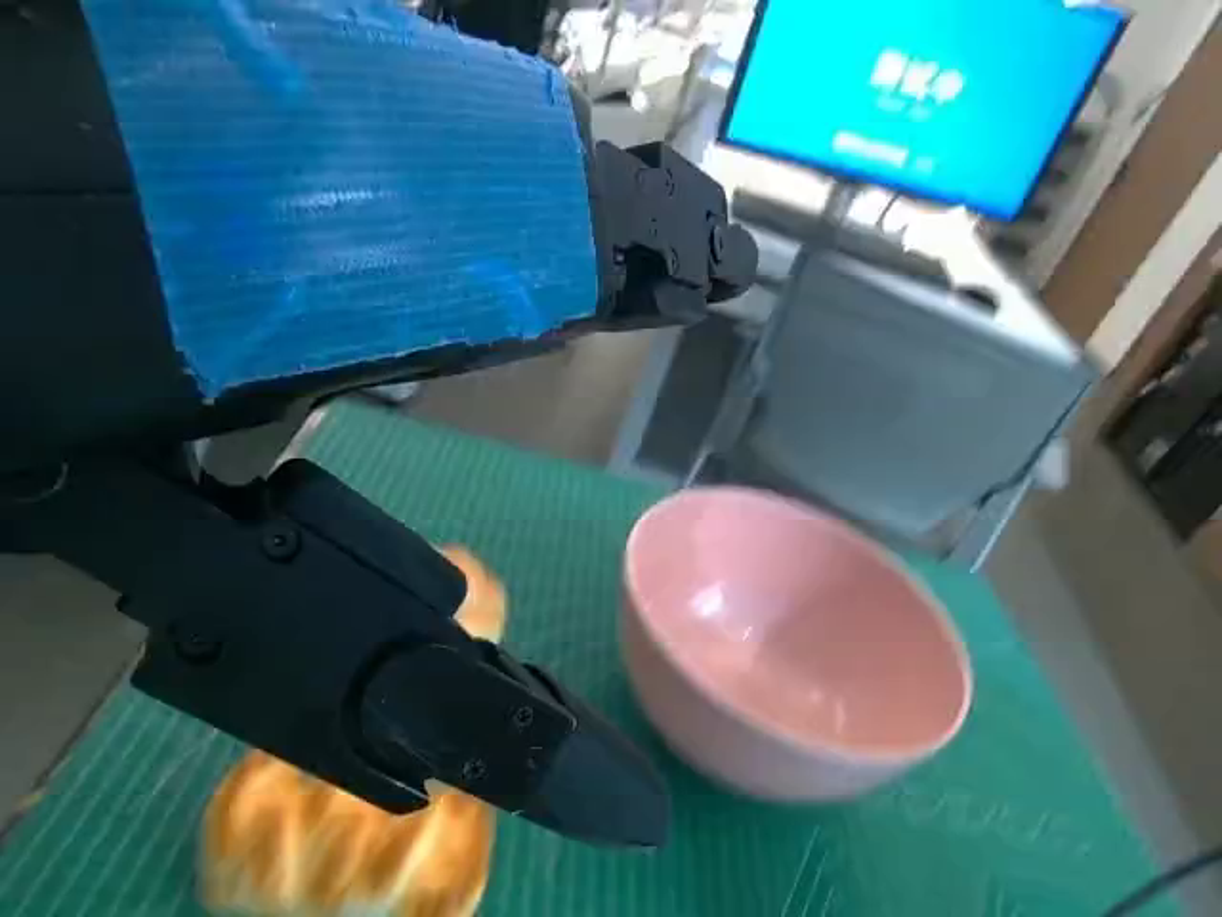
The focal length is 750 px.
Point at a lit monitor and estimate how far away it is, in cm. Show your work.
Location: (927, 98)
Edges: (752, 31), (1074, 119)
Span in pixels = √((1074 - 752)² + (119 - 31)²) = 334 px
Actual span ≈ 46.9 cm
Distance = focal length · actual span / span in pixels = 750 · 46.9 / 334 = 105.3 cm
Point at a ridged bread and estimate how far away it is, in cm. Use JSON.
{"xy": [346, 849], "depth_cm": 27.0}
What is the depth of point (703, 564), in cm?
47.7
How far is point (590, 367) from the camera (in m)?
2.335
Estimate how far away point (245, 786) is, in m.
0.275
